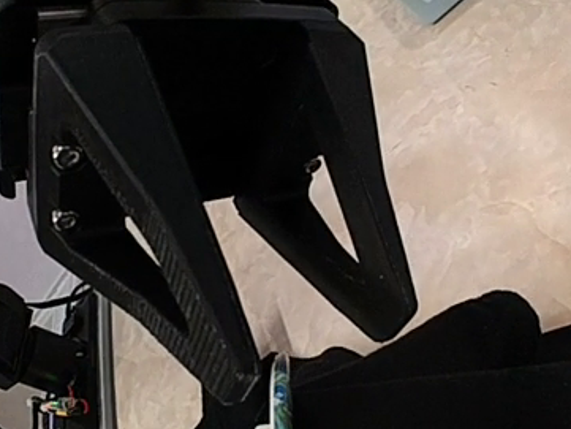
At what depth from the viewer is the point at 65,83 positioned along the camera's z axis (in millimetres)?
98

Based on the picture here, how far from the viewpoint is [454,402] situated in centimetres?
15.8

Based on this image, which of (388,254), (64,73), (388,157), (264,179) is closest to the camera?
(64,73)

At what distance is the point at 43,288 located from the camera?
2.413 ft

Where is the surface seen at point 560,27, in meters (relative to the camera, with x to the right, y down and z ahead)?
(0.158, -0.108, 0.270)

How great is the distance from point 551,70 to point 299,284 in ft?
0.652

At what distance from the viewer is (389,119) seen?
34.7 centimetres

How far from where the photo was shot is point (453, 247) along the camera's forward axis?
0.265m

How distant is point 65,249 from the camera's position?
0.422 ft

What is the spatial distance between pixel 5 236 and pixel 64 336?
0.754 ft

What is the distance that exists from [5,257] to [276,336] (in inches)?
20.54

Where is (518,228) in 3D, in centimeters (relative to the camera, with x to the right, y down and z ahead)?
(11.1, 0.6, 24.1)

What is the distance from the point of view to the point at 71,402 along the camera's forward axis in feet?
1.433

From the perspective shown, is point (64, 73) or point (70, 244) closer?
point (64, 73)

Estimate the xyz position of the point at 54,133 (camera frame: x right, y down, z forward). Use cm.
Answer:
(-5.1, -1.8, 11.1)

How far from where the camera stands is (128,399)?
17.00 inches

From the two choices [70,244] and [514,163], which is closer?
[70,244]

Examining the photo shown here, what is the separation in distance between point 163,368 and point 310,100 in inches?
13.05

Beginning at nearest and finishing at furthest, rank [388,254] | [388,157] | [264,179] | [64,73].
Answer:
[64,73] → [388,254] → [264,179] → [388,157]

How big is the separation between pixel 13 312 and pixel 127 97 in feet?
1.464

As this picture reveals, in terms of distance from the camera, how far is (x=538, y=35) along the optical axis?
0.919 ft

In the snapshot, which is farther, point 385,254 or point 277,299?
point 277,299

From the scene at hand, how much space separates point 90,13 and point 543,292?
0.205m
